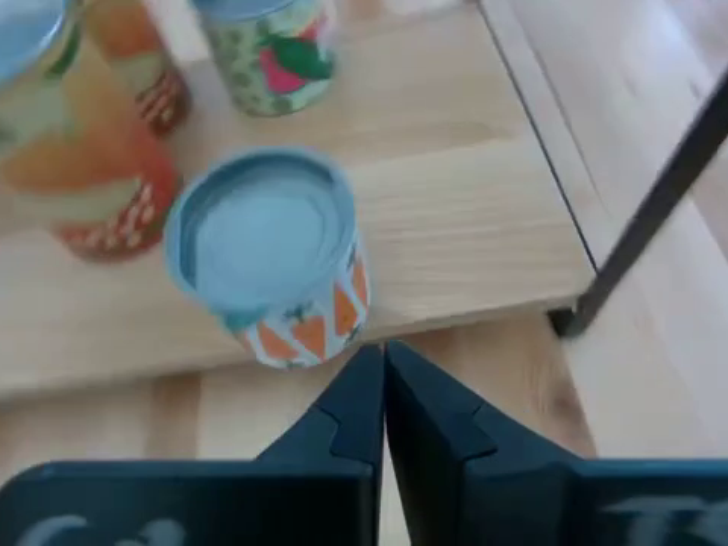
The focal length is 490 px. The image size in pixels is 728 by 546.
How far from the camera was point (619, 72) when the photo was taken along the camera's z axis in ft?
1.023

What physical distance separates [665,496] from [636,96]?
32.2 centimetres

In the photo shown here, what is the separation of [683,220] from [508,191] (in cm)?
10.3

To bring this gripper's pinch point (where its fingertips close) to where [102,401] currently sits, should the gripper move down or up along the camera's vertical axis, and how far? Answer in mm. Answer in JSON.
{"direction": "down", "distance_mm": 45}

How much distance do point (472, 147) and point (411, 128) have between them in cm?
3.2

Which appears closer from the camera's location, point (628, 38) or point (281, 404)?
point (281, 404)

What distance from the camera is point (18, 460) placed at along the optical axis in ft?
0.749

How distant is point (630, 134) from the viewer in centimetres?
28.7

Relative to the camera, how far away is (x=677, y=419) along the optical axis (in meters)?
0.211

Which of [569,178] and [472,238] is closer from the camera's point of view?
[472,238]

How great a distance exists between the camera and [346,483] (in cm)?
3.5

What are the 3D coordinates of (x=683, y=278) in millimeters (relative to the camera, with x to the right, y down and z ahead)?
(151, 3, 241)

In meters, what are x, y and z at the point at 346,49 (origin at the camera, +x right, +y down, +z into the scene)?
(-0.011, -0.129, 0.285)

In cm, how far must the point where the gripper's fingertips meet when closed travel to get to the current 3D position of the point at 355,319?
6.4

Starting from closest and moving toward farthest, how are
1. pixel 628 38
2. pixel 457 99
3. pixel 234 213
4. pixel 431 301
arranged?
1. pixel 234 213
2. pixel 431 301
3. pixel 457 99
4. pixel 628 38

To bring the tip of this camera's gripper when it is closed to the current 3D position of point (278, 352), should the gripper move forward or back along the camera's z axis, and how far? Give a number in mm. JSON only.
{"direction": "forward", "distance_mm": 52}

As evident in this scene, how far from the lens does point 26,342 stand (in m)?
0.211

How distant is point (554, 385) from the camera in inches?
8.75

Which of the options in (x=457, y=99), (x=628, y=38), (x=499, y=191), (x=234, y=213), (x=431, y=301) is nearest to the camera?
(x=234, y=213)

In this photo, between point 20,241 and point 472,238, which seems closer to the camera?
point 472,238

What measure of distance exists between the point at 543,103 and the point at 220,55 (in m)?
0.192

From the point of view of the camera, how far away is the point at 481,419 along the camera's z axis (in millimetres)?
70

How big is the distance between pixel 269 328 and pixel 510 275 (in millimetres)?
103

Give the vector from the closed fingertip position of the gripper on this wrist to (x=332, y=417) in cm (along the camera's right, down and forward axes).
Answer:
(-0.8, 0.0, -4.0)

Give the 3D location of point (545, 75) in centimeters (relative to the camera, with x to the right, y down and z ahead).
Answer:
(11.4, -12.5, 31.8)

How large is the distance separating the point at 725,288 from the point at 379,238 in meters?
0.163

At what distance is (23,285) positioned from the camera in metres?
0.227
